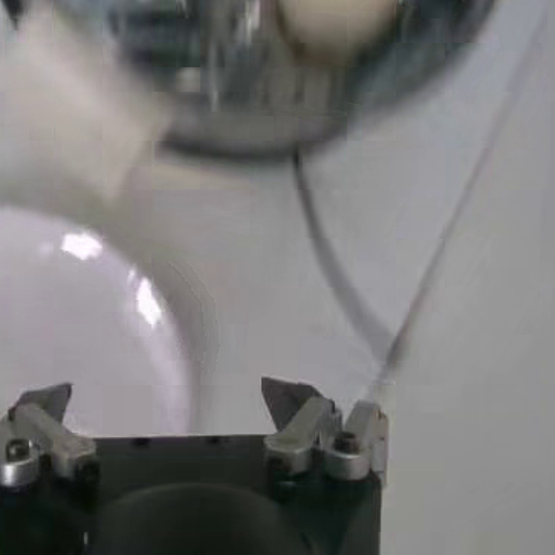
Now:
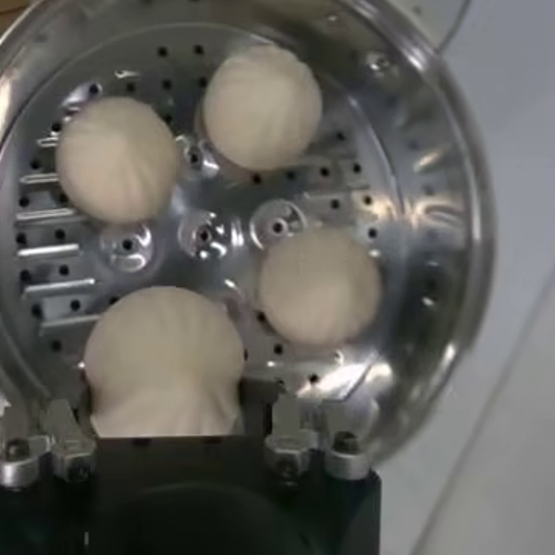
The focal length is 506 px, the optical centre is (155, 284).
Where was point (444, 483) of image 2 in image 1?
[423, 275]
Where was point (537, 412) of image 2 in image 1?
[502, 211]
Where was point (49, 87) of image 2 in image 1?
out of view
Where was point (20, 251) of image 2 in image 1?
out of view
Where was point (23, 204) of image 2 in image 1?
out of view
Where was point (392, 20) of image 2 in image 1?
out of view
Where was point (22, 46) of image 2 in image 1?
out of view
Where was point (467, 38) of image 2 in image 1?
out of view
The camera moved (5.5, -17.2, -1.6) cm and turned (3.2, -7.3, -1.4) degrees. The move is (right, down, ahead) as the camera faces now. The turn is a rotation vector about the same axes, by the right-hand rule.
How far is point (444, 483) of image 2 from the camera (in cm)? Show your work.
Match in image 1: (423, 275)
Lens distortion: small
With the camera's turn undone = (423, 275) rotated by (-3.2, 7.3, 1.4) degrees = (512, 312)
Parallax in y = 312 - 483 = -171 px
Pixels from centre = 312 - 284 = 28 px
Depth = (focal length × move down - pixels from centre × move ahead) / parallax = (506 × (-17.2) - 28 × (-1.6)) / (-171) = (-8703.2 - (-44.8)) / (-171) = -8658.4 / (-171) = 50.6 cm
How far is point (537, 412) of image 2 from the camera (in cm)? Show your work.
Match in image 1: (502, 211)
Lens distortion: too large to triangulate
Depth ≈ 51.2 cm
